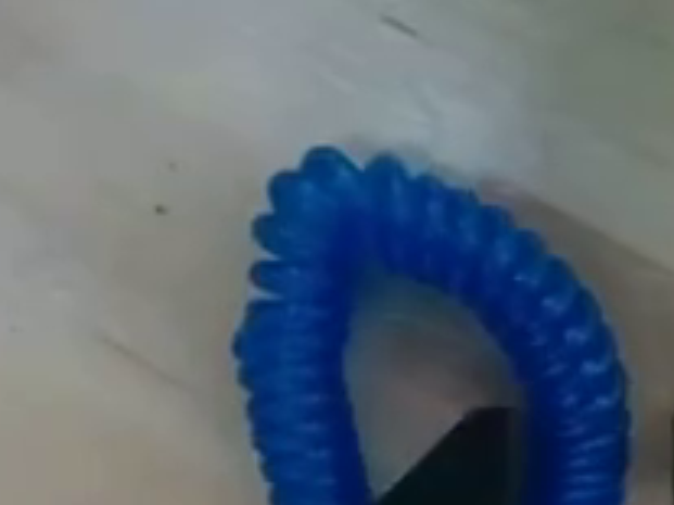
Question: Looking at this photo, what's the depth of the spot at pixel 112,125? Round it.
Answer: 0.11 m

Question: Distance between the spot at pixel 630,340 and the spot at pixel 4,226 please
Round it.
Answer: 0.07 m

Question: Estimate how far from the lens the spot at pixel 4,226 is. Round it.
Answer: 0.12 m

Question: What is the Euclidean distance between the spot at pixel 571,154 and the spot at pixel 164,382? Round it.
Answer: 0.05 m

